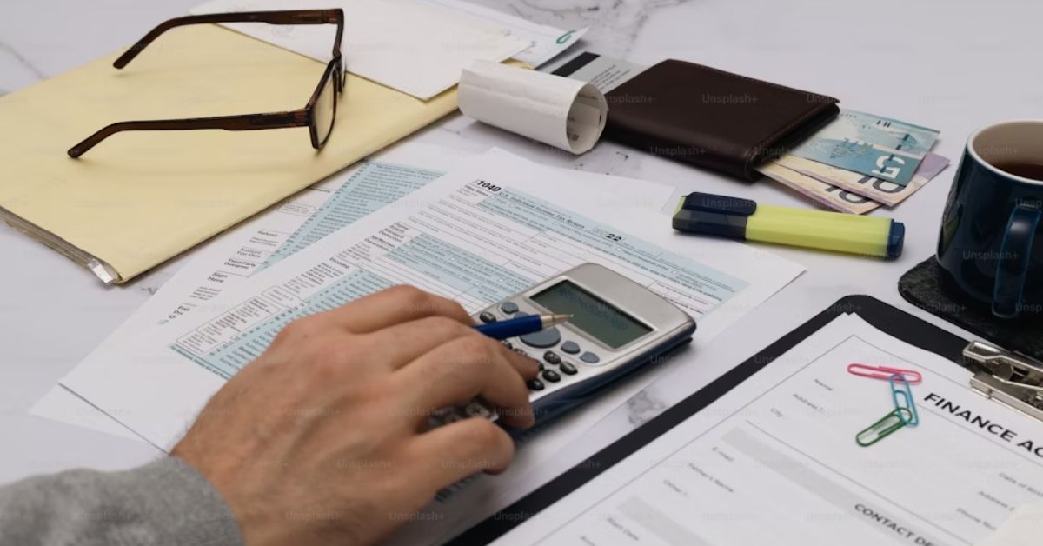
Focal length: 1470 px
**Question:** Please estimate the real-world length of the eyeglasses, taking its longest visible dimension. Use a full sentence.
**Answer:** Physically, the eyeglasses is about 15.9 centimetres in length.

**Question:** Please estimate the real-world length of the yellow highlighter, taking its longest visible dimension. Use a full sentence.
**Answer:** Physically, the yellow highlighter is about 11.2 centimetres in length.

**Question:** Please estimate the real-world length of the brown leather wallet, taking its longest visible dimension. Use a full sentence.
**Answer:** Physically, the brown leather wallet is about 12.2 centimetres in length.

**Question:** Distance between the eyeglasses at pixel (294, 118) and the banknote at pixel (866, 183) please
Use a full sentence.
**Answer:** As the crow flies, the eyeglasses at pixel (294, 118) to the banknote at pixel (866, 183) is 30.5 centimetres.

